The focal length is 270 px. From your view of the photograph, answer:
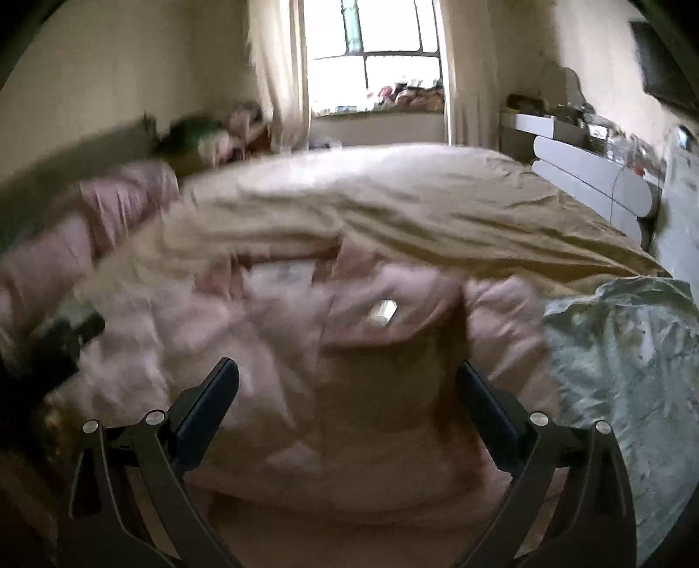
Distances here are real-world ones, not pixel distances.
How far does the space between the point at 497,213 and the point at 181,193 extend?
129.5 centimetres

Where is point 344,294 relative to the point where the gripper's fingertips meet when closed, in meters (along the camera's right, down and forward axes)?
(-0.003, -0.031, 0.091)

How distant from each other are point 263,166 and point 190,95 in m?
1.779

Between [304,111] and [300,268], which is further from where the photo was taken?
[304,111]

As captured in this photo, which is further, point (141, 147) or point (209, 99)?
point (209, 99)

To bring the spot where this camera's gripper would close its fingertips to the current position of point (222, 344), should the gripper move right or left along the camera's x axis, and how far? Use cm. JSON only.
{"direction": "left", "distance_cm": 10.0}

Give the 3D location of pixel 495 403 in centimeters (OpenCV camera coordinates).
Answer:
(4.9, 3.8, 7.3)

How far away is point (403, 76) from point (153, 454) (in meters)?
3.275

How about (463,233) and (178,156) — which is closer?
(463,233)

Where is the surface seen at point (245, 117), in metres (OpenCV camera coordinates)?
(-0.754, -1.263, 1.601)

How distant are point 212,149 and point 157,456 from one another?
1.861 metres

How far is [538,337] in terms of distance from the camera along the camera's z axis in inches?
6.04

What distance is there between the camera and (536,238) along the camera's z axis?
0.360 meters

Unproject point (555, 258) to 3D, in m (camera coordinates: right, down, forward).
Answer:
(0.316, -0.044, 0.314)

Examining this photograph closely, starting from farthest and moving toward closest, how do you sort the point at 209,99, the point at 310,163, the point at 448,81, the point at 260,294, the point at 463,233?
1. the point at 209,99
2. the point at 448,81
3. the point at 310,163
4. the point at 463,233
5. the point at 260,294

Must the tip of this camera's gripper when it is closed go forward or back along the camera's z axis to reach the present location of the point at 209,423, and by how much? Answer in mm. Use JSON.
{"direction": "back", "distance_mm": 52}

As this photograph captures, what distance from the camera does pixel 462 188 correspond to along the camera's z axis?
22.73 inches

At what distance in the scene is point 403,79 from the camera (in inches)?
80.20

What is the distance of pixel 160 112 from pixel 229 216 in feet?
6.549

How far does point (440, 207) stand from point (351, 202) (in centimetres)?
18.7

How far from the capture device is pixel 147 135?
4.158 feet

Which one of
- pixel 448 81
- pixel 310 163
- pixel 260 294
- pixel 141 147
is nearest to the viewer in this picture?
pixel 260 294

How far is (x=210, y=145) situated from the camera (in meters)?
1.407

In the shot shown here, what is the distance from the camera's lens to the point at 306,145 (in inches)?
78.57

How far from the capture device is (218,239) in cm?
50.8

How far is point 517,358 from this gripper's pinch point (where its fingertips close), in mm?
112

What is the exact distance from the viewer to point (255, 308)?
221mm
